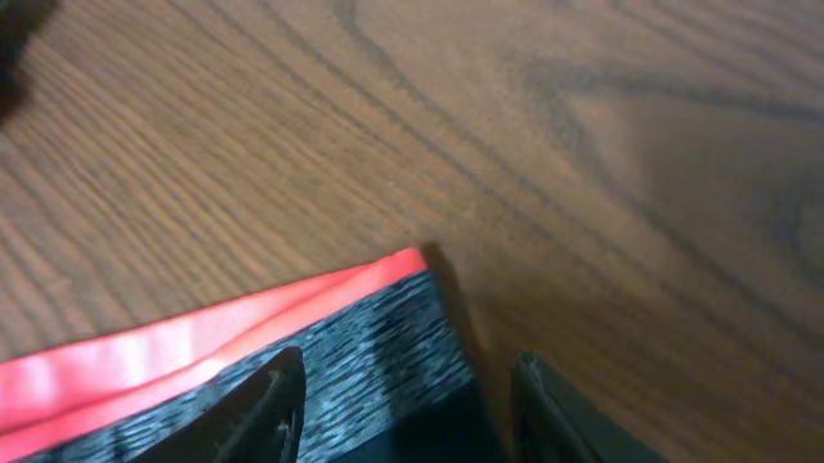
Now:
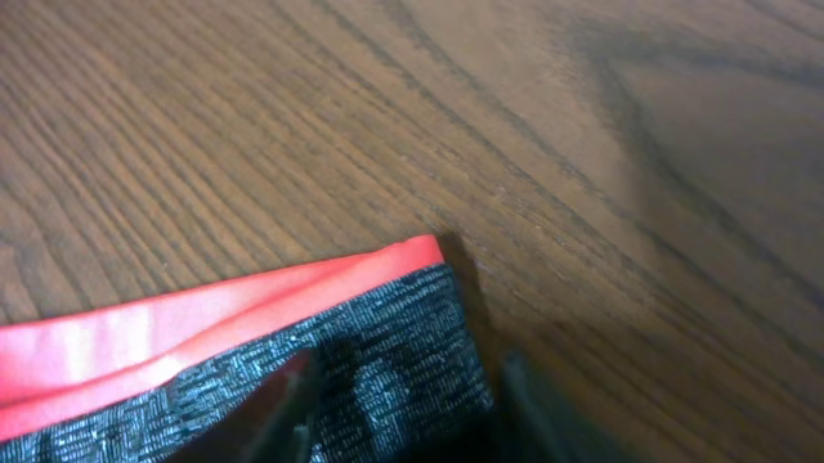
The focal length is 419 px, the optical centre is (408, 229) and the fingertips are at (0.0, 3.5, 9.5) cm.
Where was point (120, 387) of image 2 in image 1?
[173, 386]
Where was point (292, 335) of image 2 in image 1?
[309, 334]
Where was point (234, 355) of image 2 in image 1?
[264, 354]
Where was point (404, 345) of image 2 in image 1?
[398, 336]
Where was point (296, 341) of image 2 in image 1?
[312, 339]
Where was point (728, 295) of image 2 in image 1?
[655, 281]
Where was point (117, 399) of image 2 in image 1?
[172, 395]
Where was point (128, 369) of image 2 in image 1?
[178, 371]
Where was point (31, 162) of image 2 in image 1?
[78, 206]
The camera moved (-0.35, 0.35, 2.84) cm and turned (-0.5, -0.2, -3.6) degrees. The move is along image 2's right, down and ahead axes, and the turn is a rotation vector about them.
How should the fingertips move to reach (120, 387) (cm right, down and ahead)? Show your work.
Match in image 1: (173, 386)
Lens distortion: small
Without the rotation = (173, 386) rotated by (0.5, 0.2, 3.6) degrees = (166, 367)
Parallax in x = 166 − 120 = 46 px
Pixels from centre = 166 − 408 = -242 px
Depth = (focal length × move right − pixels from centre × move ahead) / parallax = (419 × (-0.35) − (-242) × 2.84) / 46 = (-146.65 − (-687.28)) / 46 = 540.63 / 46 = 11.8 cm
Right of the camera = (x − centre x) × depth / focal length = (120 − 408) × 11.8 / 419 = -8.1 cm
Down from the camera = (y − centre y) × depth / focal length = (387 − 229) × 11.8 / 419 = 4.4 cm
From the fingertips = (right, down, depth) − fingertips = (-8.1, 4.4, 11.8) − (0.0, 3.5, 9.5) = (-8.1, 0.9, 2.3) cm
Would closing now pinch that exact spot? no
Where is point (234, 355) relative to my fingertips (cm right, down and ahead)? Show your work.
Match in image 1: (264, 354)
Lens distortion: small
Without the rotation = (264, 354) rotated by (0.5, 0.2, 3.6) degrees = (259, 341)
Parallax in x = 259 − 234 = 25 px
Pixels from centre = 259 − 408 = -149 px
Depth = (focal length × move right − pixels from centre × move ahead) / parallax = (419 × (-0.35) − (-149) × 2.84) / 25 = (-146.65 − (-423.16)) / 25 = 276.51 / 25 = 11.1 cm
Right of the camera = (x − centre x) × depth / focal length = (234 − 408) × 11.1 / 419 = -4.6 cm
Down from the camera = (y − centre y) × depth / focal length = (355 − 229) × 11.1 / 419 = 3.3 cm
From the fingertips = (right, down, depth) − fingertips = (-4.6, 3.3, 11.1) − (0.0, 3.5, 9.5) = (-4.6, -0.2, 1.6) cm
Would closing now pinch that exact spot? maybe
